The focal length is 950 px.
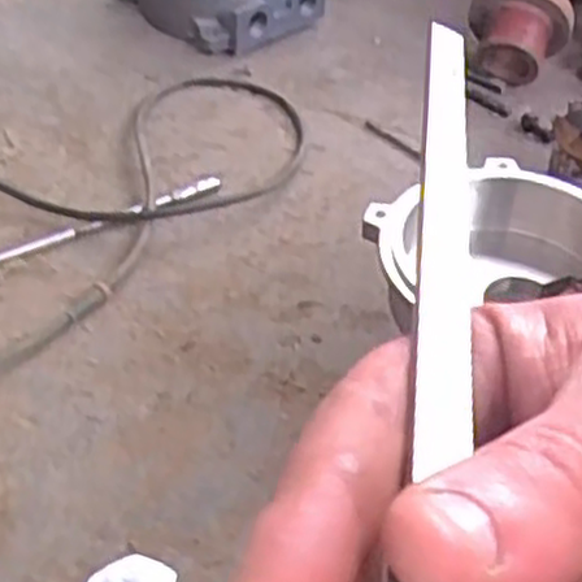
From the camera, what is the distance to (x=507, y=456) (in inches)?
5.98

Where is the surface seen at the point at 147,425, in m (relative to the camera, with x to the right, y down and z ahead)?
(-0.104, 0.097, 0.703)

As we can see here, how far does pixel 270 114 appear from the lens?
3.279ft

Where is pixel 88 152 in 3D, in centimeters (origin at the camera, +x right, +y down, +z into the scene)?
(-19.6, -13.5, 94.0)

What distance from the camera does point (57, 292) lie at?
80.6 cm

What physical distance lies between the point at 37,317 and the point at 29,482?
0.161 metres

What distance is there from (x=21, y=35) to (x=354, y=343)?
0.598m

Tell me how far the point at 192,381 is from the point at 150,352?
4.5 centimetres

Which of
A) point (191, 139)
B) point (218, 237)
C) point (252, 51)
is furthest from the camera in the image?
point (252, 51)

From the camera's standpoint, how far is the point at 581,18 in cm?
116.8

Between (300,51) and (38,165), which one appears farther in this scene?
(300,51)

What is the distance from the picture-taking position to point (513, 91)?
3.382ft

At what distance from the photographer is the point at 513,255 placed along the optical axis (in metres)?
0.769

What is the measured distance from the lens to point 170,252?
2.781ft

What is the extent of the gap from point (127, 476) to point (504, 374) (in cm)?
51.9

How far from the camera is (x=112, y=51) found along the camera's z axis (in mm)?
1095

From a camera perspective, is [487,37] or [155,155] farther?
[487,37]

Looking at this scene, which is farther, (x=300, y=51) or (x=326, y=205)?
(x=300, y=51)

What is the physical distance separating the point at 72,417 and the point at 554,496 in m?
0.603

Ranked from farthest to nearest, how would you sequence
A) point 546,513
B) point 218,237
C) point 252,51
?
1. point 252,51
2. point 218,237
3. point 546,513

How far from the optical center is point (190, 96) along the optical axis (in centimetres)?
102.5

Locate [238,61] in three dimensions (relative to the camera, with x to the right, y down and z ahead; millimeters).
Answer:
(-59, -258, 1069)

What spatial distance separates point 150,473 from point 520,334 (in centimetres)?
51.4
